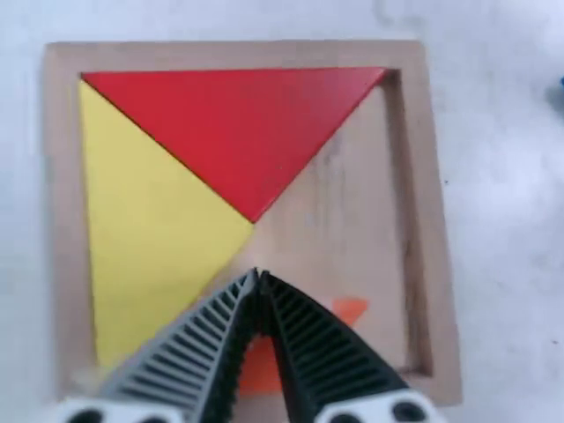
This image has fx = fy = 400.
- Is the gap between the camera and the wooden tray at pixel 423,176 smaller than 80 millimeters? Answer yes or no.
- no
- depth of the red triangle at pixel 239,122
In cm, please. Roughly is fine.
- 13 centimeters
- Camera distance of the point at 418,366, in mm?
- 132 millimeters
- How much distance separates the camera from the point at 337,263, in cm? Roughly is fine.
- 13 centimeters
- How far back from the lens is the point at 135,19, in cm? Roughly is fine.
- 13 centimeters
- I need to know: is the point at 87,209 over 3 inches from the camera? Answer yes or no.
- yes
